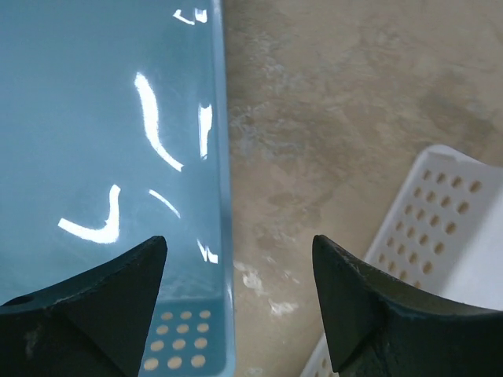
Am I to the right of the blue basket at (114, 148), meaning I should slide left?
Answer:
Yes.
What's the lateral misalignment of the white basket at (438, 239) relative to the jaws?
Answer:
13.6 centimeters to the right.
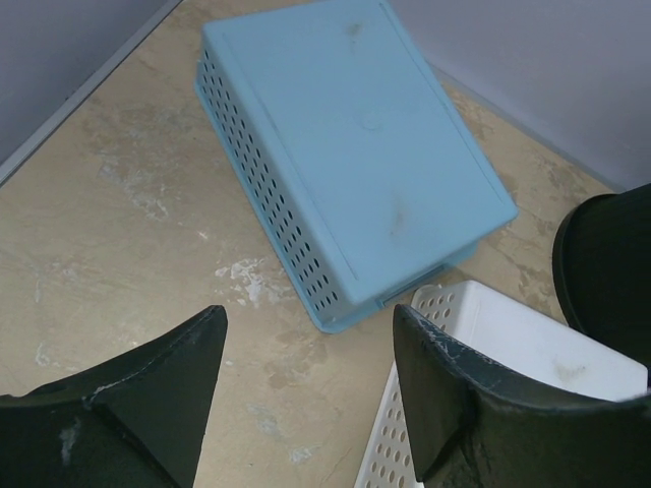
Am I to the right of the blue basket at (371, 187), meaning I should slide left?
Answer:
No.
